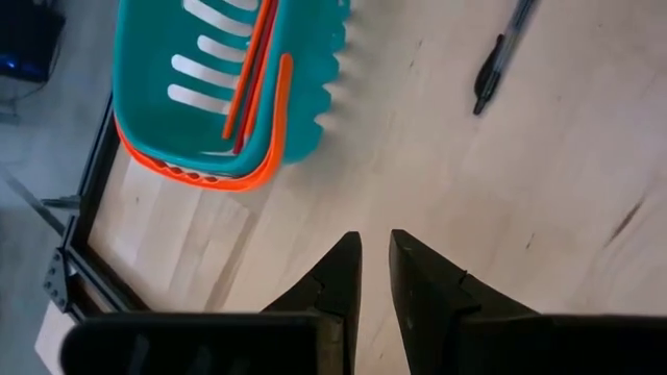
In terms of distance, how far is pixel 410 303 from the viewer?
0.269ft

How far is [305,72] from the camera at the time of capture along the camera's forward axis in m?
0.227

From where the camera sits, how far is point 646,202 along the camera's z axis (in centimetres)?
19.1

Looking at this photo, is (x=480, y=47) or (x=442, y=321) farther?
(x=480, y=47)

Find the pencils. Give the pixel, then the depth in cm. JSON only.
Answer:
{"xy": [246, 71], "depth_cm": 32.2}

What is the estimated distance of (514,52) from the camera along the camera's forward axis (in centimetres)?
22.5

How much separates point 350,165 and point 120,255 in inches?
12.68

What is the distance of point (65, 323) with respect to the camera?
0.454 metres

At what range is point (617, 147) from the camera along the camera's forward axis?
0.198 m

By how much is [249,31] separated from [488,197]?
0.269 metres

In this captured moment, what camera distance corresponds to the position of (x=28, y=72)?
2.175 meters

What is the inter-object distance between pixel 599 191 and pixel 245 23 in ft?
1.063

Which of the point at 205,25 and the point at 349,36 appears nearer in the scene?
the point at 349,36

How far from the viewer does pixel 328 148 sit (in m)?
0.286

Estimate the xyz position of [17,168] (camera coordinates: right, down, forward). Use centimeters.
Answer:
(-229.3, -16.1, 239.7)

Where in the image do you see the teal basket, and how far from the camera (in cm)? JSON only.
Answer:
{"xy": [314, 95], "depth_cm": 24.9}

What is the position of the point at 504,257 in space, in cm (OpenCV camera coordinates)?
(11.2, 4.5, 22.2)

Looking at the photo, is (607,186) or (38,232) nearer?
(607,186)

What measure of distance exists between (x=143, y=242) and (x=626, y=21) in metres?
0.469
